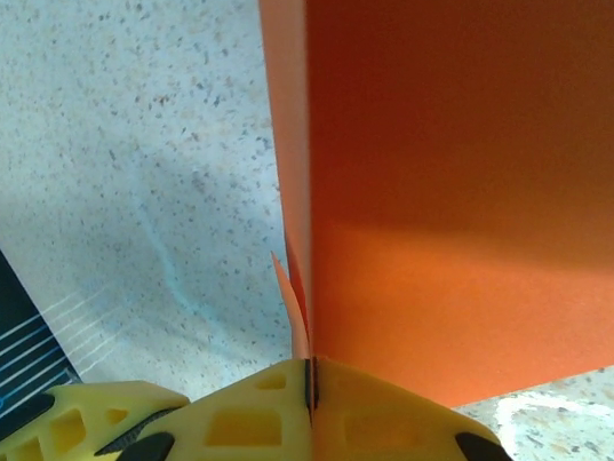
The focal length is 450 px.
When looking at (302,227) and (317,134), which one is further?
(302,227)

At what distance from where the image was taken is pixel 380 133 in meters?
0.104

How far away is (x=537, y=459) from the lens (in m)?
0.130

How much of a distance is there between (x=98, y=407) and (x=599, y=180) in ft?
0.463

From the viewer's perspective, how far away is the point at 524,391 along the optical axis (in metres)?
0.121

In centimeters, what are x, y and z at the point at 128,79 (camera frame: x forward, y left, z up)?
(17.0, 6.9, 5.8)

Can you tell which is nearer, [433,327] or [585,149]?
[585,149]

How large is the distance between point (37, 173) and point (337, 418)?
0.992 ft

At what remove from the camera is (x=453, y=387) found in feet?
0.431

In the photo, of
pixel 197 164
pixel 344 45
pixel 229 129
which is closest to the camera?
pixel 344 45

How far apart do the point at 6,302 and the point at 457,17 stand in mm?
654

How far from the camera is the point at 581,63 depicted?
0.249 ft

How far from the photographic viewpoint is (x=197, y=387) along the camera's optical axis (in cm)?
29.8

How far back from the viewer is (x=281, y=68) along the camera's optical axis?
0.116 meters

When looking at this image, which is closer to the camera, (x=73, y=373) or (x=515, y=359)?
(x=515, y=359)

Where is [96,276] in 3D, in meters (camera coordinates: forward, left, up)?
(0.321, 0.151, -0.033)

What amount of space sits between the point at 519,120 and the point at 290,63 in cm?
5.6

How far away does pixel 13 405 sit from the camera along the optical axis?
1.915 feet

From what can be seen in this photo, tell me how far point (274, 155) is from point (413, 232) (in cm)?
5.1

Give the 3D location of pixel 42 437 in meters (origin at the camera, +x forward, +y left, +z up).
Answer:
(0.131, 0.077, -0.061)

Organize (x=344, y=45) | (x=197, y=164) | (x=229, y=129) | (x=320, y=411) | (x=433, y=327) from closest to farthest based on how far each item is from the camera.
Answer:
(x=320, y=411), (x=344, y=45), (x=433, y=327), (x=229, y=129), (x=197, y=164)

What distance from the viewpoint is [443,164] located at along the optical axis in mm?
99

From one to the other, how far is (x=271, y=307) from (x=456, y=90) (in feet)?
0.394
